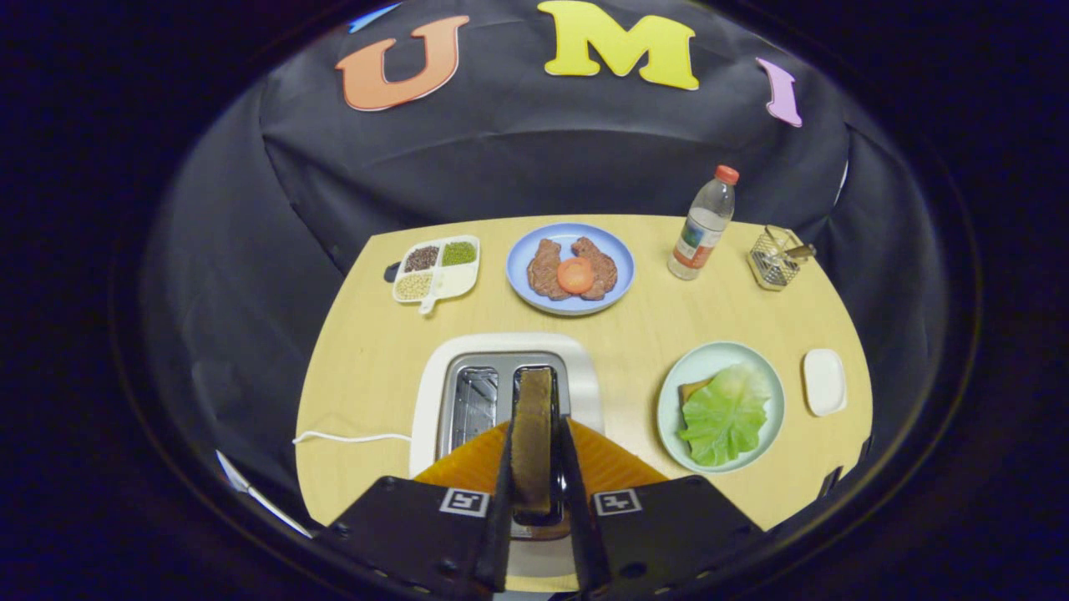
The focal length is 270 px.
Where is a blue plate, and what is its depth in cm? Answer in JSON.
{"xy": [522, 250], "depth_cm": 45.8}
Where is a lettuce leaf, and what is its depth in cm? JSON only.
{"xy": [725, 416], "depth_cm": 23.9}
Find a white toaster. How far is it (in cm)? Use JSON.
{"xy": [433, 376], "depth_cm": 16.0}
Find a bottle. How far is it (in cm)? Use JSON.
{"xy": [702, 224], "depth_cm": 32.3}
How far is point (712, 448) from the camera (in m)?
0.225
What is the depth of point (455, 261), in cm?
45.9
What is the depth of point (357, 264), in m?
0.525
